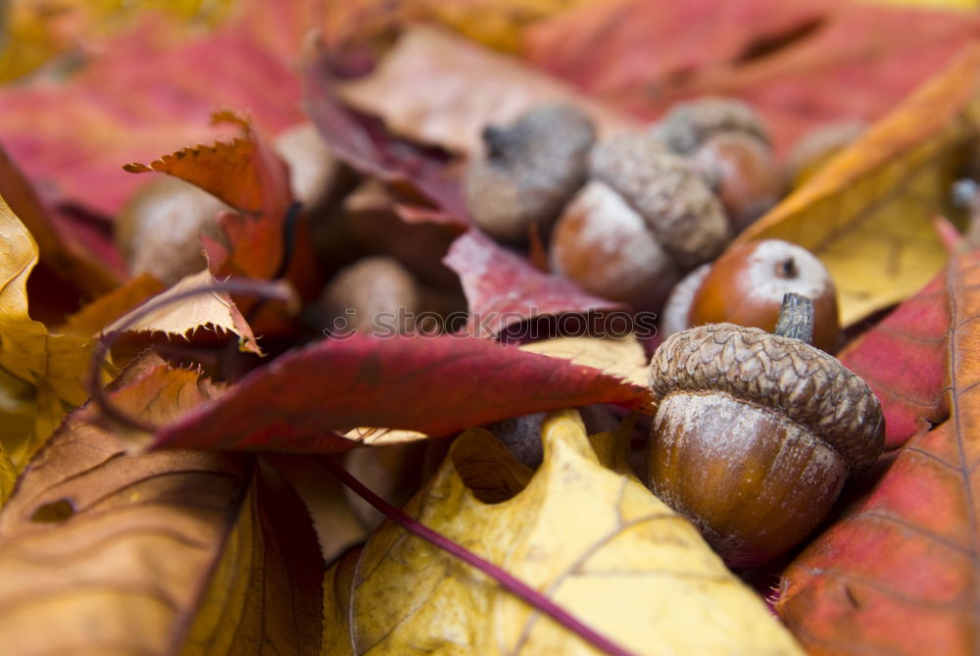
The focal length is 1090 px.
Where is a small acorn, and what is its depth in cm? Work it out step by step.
Pixel: (756, 435)
Opposite edges: (669, 337), (824, 516)
Size in pixels = √((824 − 669)² + (516 − 337)²) = 237 px
Physical size ≈ 1.6 cm
Depth = focal length × physical size ÷ size in pixels = 1090 × 1.6 ÷ 237 = 7.4 cm
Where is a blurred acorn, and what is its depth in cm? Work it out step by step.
Pixel: (528, 171)
Opposite edges: (481, 227), (580, 110)
Size in pixels = √((580 − 481)² + (227 − 110)²) = 153 px
Physical size ≈ 1.5 cm
Depth = focal length × physical size ÷ size in pixels = 1090 × 1.5 ÷ 153 = 10.7 cm
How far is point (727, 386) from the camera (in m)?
0.077
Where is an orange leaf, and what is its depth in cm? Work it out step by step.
Pixel: (240, 191)
Opposite edges: (215, 115), (279, 264)
Size in pixels = √((279 − 215)² + (264 − 115)²) = 162 px
Physical size ≈ 1.4 cm
Depth = focal length × physical size ÷ size in pixels = 1090 × 1.4 ÷ 162 = 9.4 cm
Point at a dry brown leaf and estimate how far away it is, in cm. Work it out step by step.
Pixel: (460, 91)
Opposite edges: (342, 85), (633, 124)
Size in pixels = √((633 − 342)² + (124 − 85)²) = 294 px
Physical size ≈ 3.5 cm
Depth = focal length × physical size ÷ size in pixels = 1090 × 3.5 ÷ 294 = 13.0 cm
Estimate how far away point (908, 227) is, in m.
0.108
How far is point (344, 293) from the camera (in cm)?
10.7
